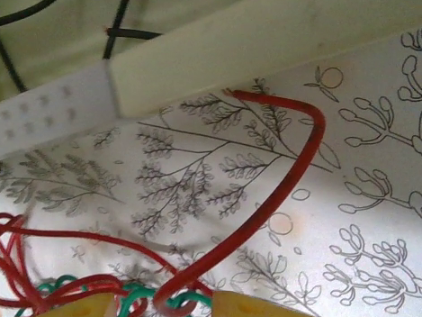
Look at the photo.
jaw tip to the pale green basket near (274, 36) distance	7.3 centimeters.
